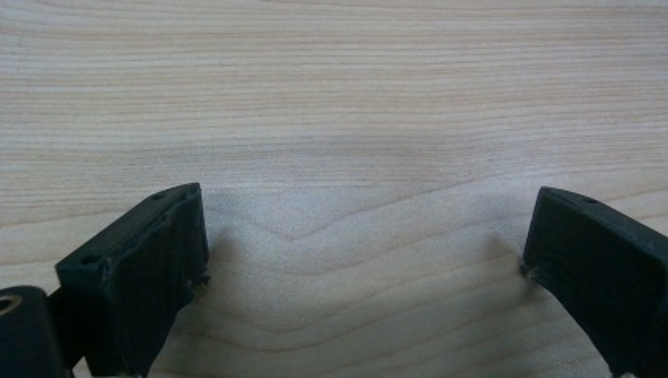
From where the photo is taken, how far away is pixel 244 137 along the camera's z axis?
117 millimetres

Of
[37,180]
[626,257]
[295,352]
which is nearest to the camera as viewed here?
[626,257]

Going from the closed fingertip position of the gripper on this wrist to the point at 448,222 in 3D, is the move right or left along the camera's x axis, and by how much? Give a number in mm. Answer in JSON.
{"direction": "right", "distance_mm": 25}

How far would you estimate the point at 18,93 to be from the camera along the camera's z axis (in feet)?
0.408

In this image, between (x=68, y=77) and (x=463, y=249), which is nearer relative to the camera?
(x=463, y=249)

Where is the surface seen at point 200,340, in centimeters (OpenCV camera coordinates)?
(-3.5, 4.0, 9.0)

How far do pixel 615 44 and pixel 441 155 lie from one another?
0.303 ft

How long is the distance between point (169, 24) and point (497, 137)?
13.6 cm

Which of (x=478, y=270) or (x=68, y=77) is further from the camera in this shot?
(x=68, y=77)

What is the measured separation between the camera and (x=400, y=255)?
0.100m

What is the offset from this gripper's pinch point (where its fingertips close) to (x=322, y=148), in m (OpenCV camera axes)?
(-0.014, -0.021, 0.001)

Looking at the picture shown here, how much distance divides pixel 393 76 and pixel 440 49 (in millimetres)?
24

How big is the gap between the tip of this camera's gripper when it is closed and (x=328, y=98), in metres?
0.043

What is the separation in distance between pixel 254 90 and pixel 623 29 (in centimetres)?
15.2

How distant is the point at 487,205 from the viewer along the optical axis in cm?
10.7

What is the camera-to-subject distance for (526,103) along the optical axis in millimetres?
124

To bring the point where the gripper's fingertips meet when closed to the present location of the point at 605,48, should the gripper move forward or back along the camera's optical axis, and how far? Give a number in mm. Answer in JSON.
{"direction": "forward", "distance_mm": 22}

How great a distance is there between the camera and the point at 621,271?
2.47 inches

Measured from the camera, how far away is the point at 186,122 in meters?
0.119

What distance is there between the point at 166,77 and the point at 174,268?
0.085 m

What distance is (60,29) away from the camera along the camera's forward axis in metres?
0.139

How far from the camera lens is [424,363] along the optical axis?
0.290 feet

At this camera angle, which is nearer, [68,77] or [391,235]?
[391,235]

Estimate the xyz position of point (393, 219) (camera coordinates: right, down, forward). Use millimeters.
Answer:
(18, 9, 104)

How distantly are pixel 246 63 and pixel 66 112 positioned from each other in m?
0.066

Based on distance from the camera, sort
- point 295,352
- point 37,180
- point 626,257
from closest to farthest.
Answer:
point 626,257 < point 295,352 < point 37,180

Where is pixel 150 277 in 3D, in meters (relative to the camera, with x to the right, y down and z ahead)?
(-0.035, 0.017, 0.066)
